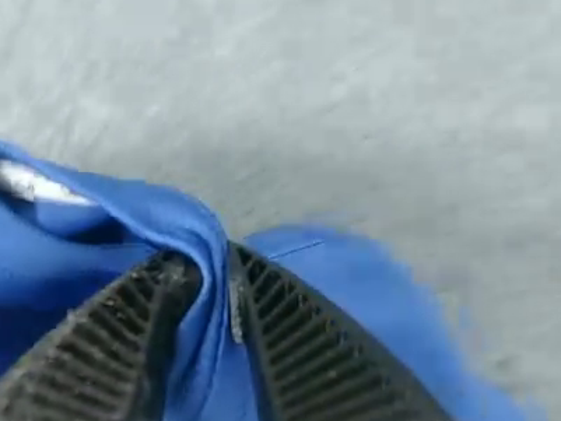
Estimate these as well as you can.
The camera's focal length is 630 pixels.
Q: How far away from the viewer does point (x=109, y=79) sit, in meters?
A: 0.234 meters
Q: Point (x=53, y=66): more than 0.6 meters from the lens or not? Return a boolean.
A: false
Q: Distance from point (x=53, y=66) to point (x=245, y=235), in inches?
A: 3.8 inches
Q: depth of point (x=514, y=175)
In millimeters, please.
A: 235 millimeters
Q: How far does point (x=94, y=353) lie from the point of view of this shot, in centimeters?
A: 9.8 centimeters
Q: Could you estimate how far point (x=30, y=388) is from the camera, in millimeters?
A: 91 millimeters
